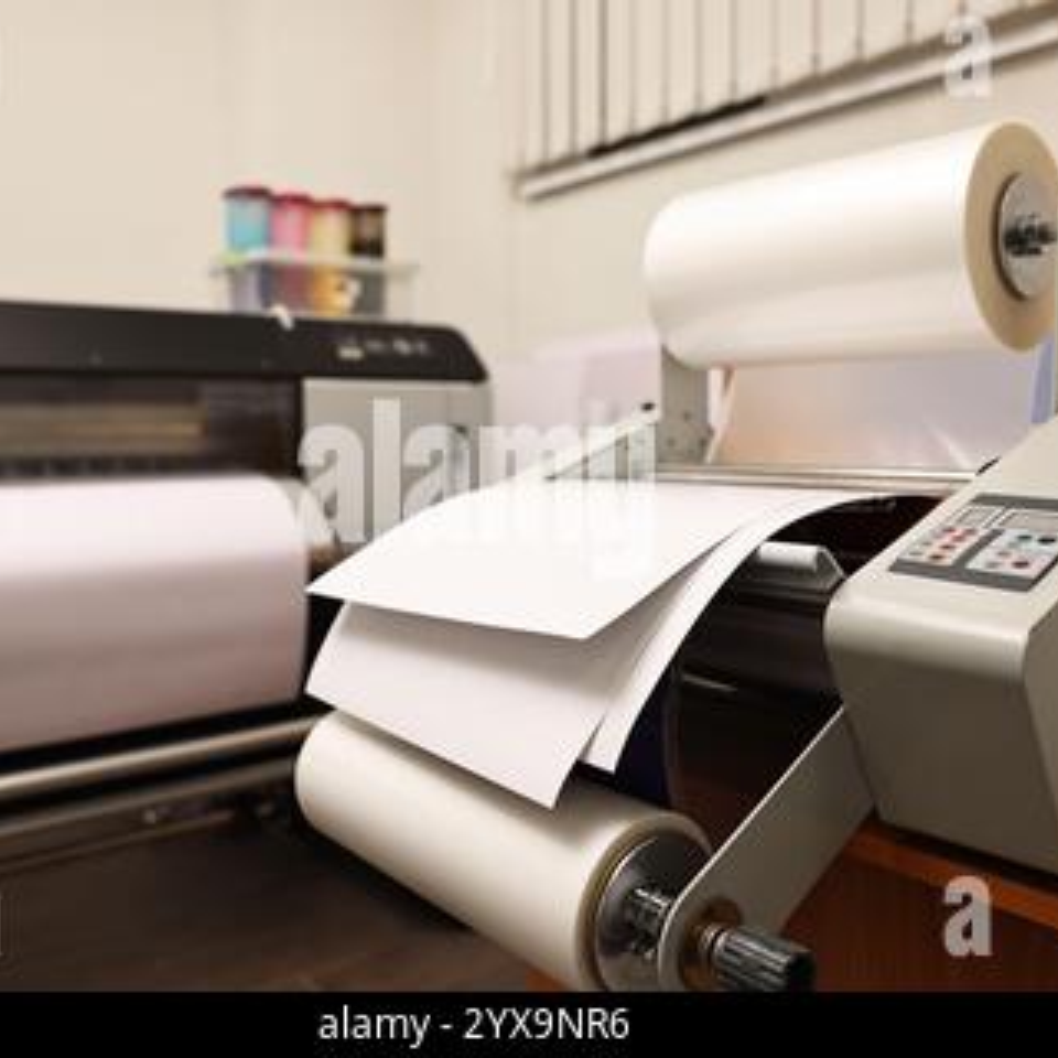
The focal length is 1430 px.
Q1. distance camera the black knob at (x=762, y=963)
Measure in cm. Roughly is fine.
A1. approximately 61 cm

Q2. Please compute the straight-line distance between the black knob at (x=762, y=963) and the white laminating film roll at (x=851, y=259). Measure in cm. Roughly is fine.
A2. approximately 45 cm

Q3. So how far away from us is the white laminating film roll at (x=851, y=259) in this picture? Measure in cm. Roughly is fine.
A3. approximately 87 cm

